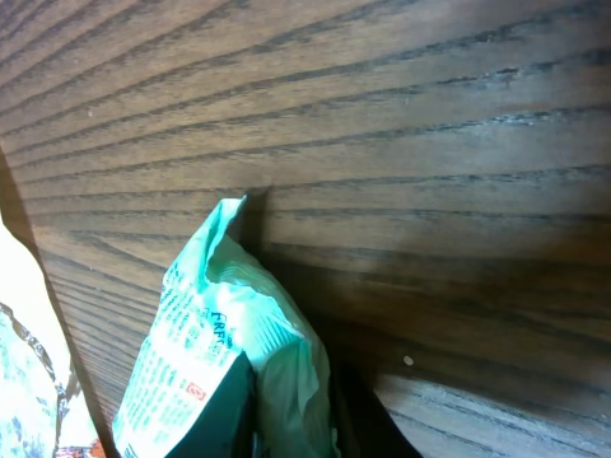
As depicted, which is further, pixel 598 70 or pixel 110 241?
pixel 110 241

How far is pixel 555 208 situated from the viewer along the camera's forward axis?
68mm

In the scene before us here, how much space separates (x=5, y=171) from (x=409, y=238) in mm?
171

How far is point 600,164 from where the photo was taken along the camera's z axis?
2.48 inches

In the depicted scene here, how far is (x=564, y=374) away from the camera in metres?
0.076

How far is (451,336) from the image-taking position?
0.283 ft

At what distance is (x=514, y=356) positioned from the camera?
0.080m

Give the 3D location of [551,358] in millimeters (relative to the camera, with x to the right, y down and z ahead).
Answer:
(46, 24, 77)

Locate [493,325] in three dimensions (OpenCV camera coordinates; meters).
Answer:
(0.037, 0.019, 0.081)

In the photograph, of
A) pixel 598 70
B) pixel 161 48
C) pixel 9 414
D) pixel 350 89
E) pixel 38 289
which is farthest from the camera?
pixel 9 414

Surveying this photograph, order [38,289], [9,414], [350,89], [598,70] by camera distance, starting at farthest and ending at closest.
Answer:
[9,414] → [38,289] → [350,89] → [598,70]

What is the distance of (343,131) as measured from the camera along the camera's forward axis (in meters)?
0.084

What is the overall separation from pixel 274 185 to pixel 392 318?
41mm

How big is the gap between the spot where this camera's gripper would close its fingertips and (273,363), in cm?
1.4

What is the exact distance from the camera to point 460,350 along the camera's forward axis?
0.283ft

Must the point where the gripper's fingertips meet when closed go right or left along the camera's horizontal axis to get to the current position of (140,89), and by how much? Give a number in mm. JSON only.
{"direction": "left", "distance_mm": 46}

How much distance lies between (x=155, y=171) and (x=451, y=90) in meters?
0.085

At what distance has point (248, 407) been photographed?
0.069 meters

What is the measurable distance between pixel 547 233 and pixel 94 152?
130 mm

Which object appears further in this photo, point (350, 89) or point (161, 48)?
point (161, 48)

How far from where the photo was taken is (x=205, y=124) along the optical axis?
0.104 m

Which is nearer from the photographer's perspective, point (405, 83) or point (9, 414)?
point (405, 83)

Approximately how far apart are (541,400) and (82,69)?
14.6cm

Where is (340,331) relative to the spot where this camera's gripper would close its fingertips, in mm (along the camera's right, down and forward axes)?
(8, -9, 7)

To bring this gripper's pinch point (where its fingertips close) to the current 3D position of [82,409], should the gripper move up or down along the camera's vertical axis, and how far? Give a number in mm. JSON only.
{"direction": "down", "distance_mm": 51}

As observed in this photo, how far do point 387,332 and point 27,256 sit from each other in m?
0.162

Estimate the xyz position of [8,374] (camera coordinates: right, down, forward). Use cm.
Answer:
(-14.4, 7.1, 20.0)
